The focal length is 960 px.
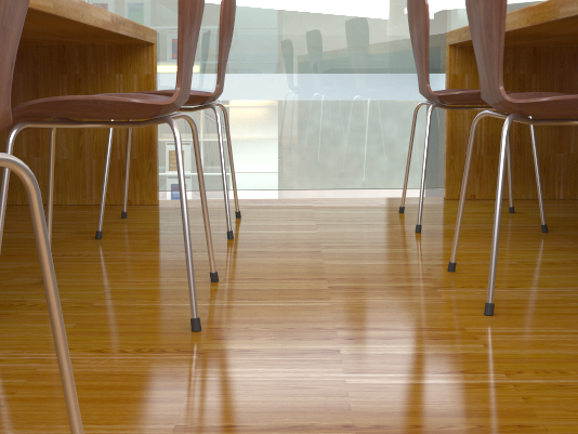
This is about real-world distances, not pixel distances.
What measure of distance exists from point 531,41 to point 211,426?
2.27 meters

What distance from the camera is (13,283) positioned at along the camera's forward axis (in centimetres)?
206

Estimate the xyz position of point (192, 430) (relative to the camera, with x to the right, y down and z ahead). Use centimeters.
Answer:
(-12, 26, 119)

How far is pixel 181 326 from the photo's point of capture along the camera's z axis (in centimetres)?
169

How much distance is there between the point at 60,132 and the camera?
3304mm

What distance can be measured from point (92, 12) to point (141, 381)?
44.4 inches

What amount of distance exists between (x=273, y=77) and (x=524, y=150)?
947 millimetres

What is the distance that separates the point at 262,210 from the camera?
320 cm

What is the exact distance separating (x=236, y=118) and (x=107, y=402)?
224 cm

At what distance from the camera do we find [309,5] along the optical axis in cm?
341

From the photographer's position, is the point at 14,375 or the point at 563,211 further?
the point at 563,211

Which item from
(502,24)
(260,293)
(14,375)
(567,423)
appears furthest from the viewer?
(260,293)

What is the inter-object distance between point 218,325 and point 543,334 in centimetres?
56

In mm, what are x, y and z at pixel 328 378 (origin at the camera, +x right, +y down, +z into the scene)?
(57, 233, 1399)

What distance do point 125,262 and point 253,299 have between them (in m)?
0.50

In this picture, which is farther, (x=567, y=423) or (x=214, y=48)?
(x=214, y=48)

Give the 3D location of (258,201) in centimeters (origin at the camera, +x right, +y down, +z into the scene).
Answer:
(-11, -5, 343)

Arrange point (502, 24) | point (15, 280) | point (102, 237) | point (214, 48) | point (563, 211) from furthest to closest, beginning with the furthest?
point (214, 48)
point (563, 211)
point (102, 237)
point (15, 280)
point (502, 24)

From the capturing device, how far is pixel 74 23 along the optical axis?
213cm

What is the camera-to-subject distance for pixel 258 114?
3.46m

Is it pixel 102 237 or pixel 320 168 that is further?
pixel 320 168

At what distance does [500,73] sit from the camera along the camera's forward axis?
5.97 ft

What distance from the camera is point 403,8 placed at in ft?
11.3
